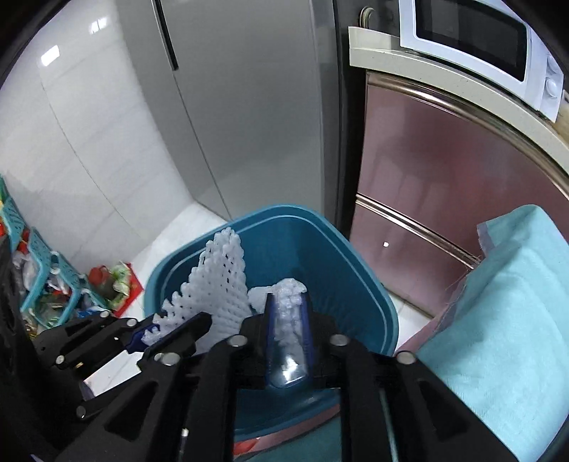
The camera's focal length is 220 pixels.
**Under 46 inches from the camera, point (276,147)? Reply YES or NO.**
YES

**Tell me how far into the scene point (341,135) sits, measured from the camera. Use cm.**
Point (341,135) sits about 45.4 centimeters away.

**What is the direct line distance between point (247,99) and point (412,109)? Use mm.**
Estimated: 367 millimeters.

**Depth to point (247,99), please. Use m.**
I'd estimate 0.431 meters.

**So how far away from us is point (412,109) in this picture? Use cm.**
Somewhere near 28.3 centimeters.

